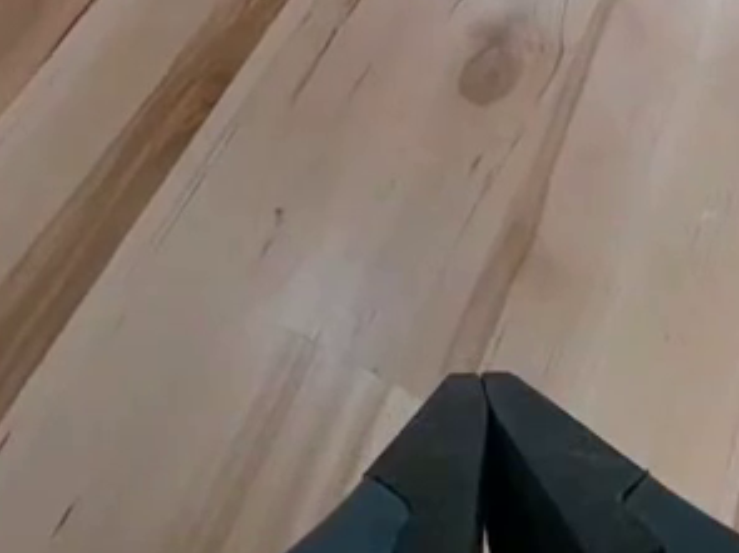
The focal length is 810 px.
[request] Point (241,331) is how far from the camera? No need to be exact.
[reply] About 209 mm.
[request] Point (387,529) is how far from the camera? No need to be exact.
[reply] About 64 mm.
[request] Point (635,78) is how far from the camera? No need to be exact.
[reply] About 270 mm.
[request] Point (111,8) is how far from the camera? No need to be exact.
[reply] About 233 mm.
[request] Point (675,319) is how far from the camera? No need to be exact.
[reply] About 240 mm.
[request] Point (589,439) is how far from the camera? No need to be exact.
[reply] About 82 mm.
[request] Could you estimate how far point (730,56) is from the camera? No need to be exact.
[reply] About 285 mm.
[request] Give me the direct distance from point (387,529) to point (241,331). No need to be exact.
[reply] About 149 mm.
